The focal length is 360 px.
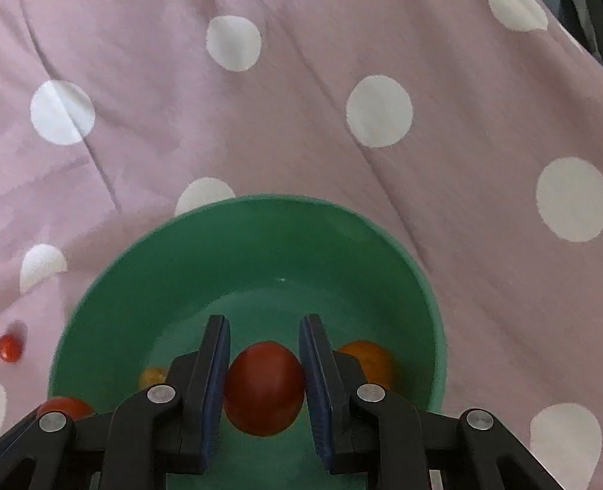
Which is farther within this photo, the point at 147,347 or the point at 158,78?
the point at 158,78

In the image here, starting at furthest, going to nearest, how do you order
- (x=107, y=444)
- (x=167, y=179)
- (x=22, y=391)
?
(x=167, y=179)
(x=22, y=391)
(x=107, y=444)

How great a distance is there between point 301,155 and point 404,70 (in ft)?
0.433

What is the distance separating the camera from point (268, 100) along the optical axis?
36.0 cm

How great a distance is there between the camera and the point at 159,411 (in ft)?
0.230

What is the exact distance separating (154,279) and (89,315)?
2.00 inches

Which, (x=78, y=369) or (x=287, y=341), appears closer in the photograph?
(x=78, y=369)

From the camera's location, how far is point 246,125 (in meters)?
0.365

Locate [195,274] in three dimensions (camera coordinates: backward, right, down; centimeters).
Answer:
(-24.3, -7.2, 2.1)

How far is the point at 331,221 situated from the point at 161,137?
0.783 ft

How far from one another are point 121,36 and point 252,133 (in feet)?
0.559

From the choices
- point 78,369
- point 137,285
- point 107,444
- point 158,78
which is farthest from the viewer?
point 158,78

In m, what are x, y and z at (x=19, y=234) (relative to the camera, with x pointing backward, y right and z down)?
(-0.315, -0.309, -0.009)

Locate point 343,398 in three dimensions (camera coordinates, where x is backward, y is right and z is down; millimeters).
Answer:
(-81, 10, 36)

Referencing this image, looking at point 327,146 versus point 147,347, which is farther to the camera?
point 327,146

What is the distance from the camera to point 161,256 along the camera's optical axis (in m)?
0.226

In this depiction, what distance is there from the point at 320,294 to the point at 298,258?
0.029 m

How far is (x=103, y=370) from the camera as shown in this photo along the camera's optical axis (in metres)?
0.196

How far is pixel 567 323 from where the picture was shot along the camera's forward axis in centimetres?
20.9

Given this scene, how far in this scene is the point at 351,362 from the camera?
0.099 metres

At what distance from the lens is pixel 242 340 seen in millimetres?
241

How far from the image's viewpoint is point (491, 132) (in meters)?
0.273

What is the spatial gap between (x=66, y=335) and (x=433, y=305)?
0.198 meters
